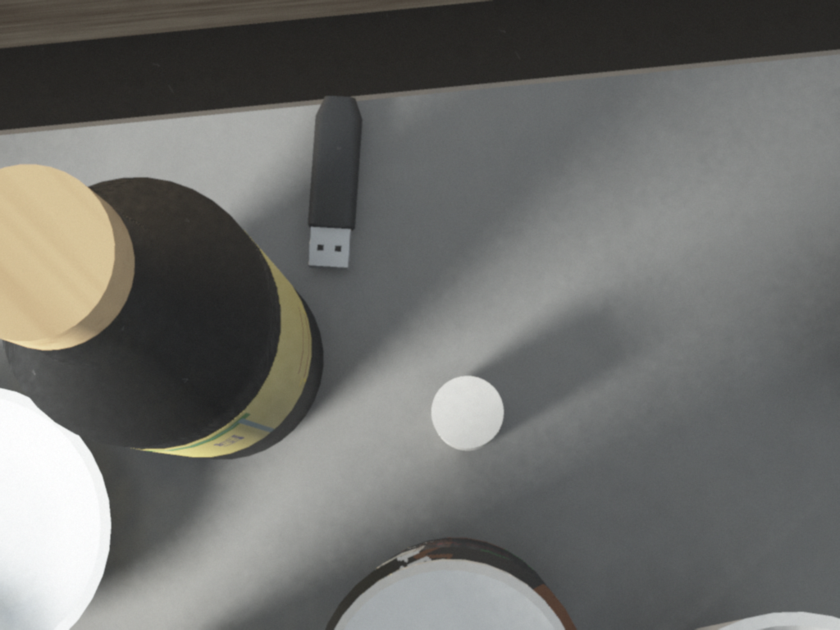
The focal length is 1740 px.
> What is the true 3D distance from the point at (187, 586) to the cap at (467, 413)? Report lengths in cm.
Approx. 10 centimeters
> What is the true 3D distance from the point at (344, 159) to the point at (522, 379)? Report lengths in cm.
Approx. 8 centimeters
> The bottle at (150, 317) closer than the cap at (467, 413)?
Yes
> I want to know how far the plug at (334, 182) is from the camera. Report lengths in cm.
Approx. 52 centimeters
